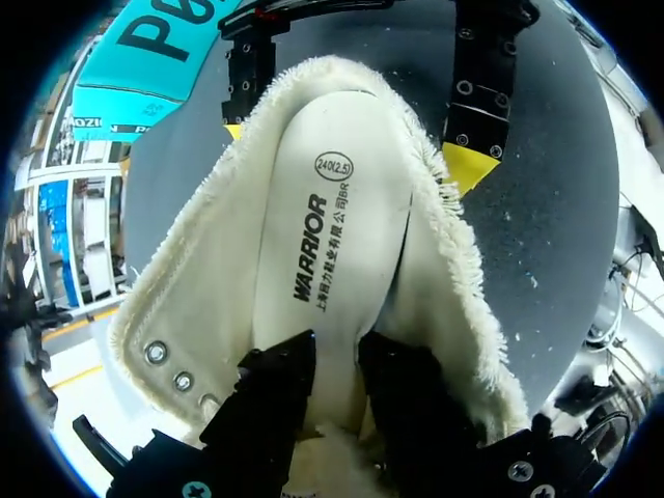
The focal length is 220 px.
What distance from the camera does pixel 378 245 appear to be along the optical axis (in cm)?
8.7

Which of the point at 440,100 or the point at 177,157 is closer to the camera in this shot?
the point at 440,100

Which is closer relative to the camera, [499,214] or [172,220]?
[499,214]

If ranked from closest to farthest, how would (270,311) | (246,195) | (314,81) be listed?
(314,81), (246,195), (270,311)

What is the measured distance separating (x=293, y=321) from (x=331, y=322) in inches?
0.80

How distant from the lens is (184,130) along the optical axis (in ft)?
0.52

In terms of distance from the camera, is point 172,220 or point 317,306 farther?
point 172,220

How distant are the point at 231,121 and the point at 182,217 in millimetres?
57

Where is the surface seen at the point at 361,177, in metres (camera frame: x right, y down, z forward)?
(0.009, -0.030, 0.082)

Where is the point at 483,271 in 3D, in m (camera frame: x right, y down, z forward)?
(0.069, 0.008, 0.087)

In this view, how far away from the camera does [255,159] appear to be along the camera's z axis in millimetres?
81

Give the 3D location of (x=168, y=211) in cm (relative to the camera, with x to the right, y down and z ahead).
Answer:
(-18.4, -4.8, 18.2)

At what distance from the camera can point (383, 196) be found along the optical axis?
0.08m

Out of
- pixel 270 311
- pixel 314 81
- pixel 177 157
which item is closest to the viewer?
pixel 314 81

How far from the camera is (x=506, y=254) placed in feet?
0.27

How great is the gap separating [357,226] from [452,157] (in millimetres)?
46

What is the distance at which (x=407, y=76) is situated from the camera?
0.273ft

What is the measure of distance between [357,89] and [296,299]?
99 mm

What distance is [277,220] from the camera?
0.327ft

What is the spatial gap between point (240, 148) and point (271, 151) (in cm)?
2.0

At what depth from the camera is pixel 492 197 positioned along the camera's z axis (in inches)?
3.18

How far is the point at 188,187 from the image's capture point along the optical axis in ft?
0.53
